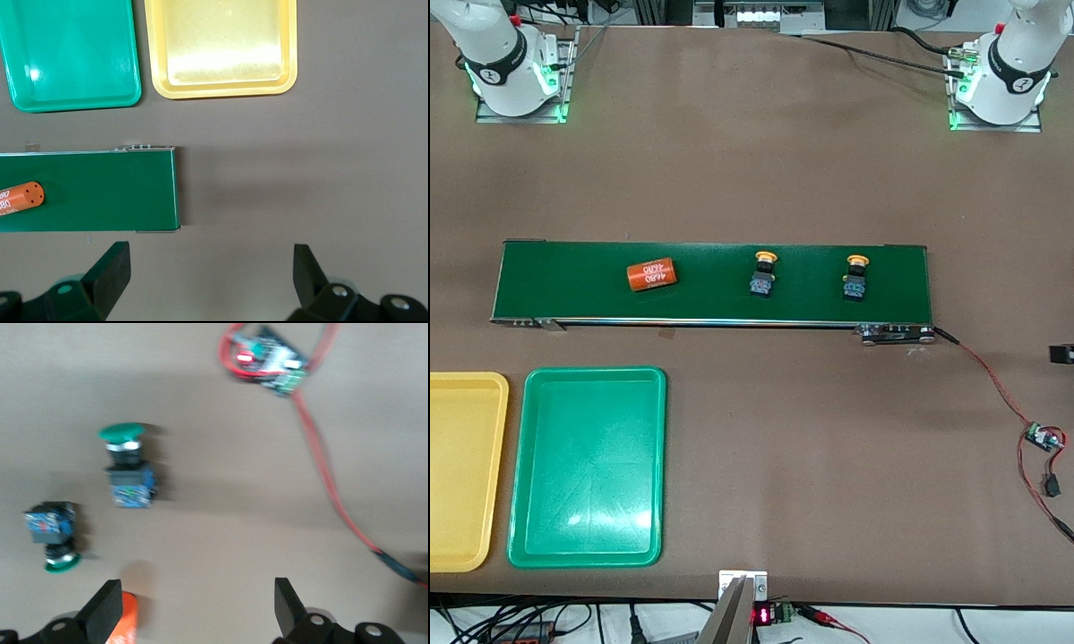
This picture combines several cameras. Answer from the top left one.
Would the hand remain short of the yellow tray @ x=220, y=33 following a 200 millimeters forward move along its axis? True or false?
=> True.
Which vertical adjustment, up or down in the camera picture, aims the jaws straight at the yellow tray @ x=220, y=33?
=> Up.
